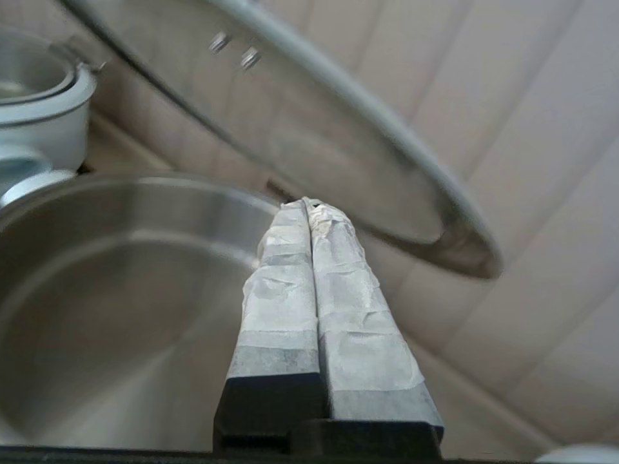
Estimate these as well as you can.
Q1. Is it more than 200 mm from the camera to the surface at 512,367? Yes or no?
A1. yes

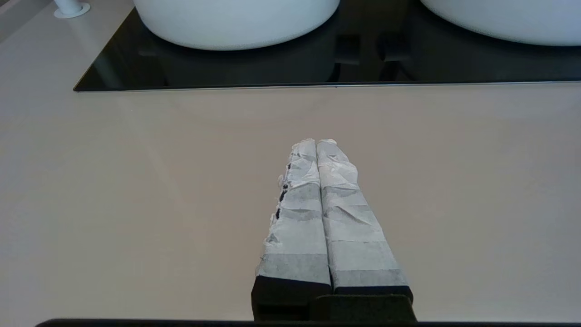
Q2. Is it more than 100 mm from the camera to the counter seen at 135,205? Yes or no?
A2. yes

